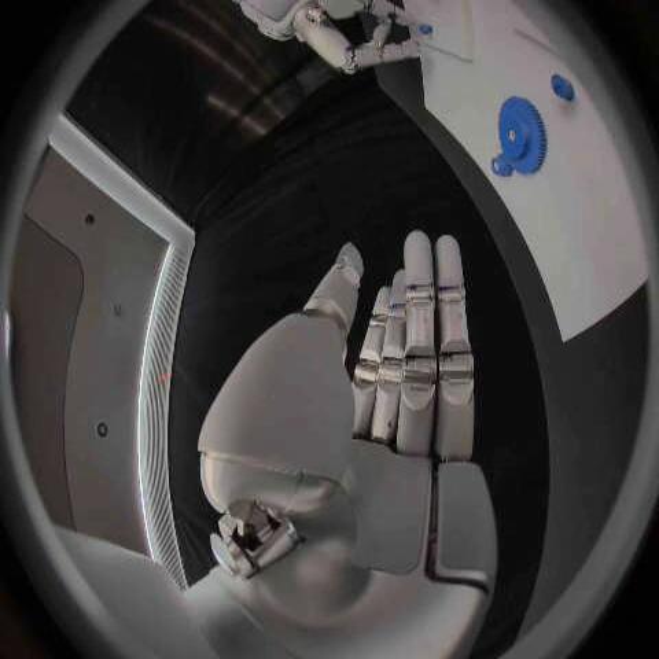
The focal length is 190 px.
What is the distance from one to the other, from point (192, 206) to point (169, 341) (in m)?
1.030

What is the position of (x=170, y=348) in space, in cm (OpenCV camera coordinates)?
(-151.1, 13.4, 139.3)

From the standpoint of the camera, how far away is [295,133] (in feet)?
3.095

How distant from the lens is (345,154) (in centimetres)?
81.9

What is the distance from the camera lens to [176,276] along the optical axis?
4.675ft

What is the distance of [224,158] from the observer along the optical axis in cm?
101.6

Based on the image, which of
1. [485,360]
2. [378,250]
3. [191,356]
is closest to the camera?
[485,360]

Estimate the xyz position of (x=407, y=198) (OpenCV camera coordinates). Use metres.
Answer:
(0.305, -0.424, 0.645)

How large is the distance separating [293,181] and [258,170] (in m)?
0.447

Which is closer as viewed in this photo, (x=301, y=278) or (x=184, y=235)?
(x=301, y=278)

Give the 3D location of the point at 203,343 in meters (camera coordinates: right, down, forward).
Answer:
(-0.895, 0.077, 1.146)

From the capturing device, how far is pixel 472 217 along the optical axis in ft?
1.601

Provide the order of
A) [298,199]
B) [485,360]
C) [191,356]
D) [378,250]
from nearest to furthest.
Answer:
[485,360] < [378,250] < [298,199] < [191,356]

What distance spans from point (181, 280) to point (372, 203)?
5.886ft

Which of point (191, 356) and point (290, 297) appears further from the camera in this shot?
point (191, 356)

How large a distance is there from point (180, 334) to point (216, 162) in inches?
47.26

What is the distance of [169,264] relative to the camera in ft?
4.458

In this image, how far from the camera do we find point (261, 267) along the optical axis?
3.124 ft

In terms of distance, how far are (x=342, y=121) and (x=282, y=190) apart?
50.7 cm

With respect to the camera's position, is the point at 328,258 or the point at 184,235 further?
the point at 184,235

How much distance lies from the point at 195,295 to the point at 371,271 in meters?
1.437

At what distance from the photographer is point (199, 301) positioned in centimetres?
126.9

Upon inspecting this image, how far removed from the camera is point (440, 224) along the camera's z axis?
0.572 meters
